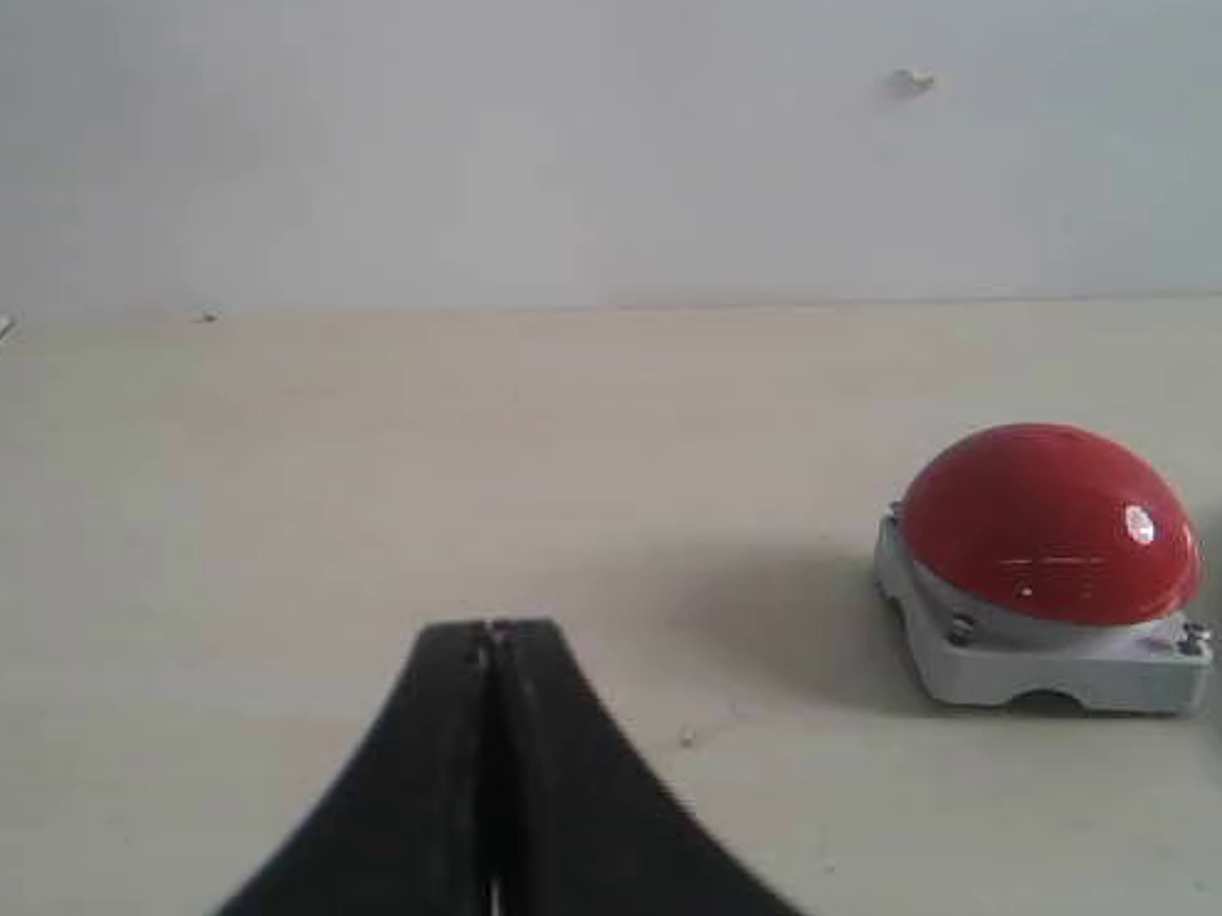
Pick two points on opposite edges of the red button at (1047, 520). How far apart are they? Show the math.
True size ≈ 8.7 cm
Edges: (1039, 693), (1052, 426)
Apparent size = √((1052 - 1039)² + (693 - 426)²) = 267 px
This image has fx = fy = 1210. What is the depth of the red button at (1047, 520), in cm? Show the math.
Distance = focal length · true size / apparent size = 1210 · 8.7 / 267 = 39.4 cm
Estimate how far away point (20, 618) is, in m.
0.479
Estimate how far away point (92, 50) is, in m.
0.645
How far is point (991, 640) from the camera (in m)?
0.392
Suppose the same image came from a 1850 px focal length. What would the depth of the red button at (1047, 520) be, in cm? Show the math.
Distance = focal length · true size / apparent size = 1850 · 8.7 / 267 = 60.3 cm
